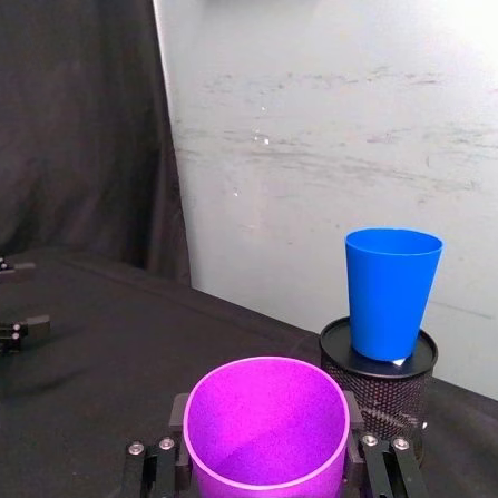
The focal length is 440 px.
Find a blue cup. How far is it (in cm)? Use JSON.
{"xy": [392, 262], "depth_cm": 27.0}
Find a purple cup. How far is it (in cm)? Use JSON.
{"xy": [266, 418], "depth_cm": 16.8}
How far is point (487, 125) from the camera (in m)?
0.570
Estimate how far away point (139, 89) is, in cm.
91.6
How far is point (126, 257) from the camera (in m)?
0.989
